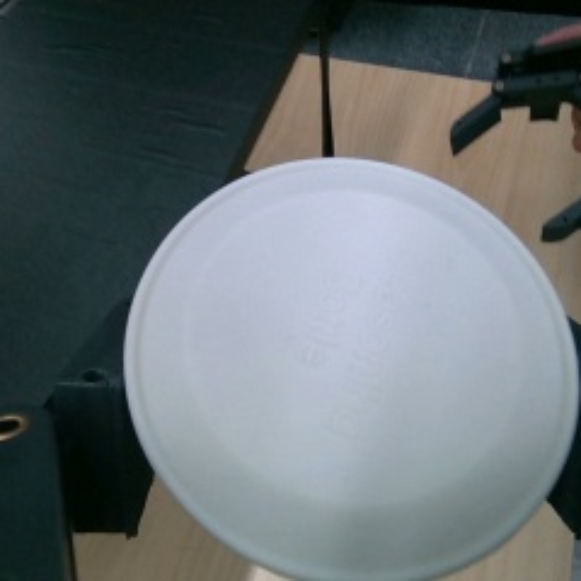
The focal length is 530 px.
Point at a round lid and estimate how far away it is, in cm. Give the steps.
Location: (354, 364)
Endpoints: (124, 369), (577, 369)
Apparent size = 577 − 124 = 453 px
Real size ≈ 6.4 cm
Distance from the camera = focal length × real size ÷ apparent size = 530 × 6.4 ÷ 453 = 7.5 cm
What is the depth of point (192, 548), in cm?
40.6
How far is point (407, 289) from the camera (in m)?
0.08
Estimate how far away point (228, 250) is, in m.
0.08
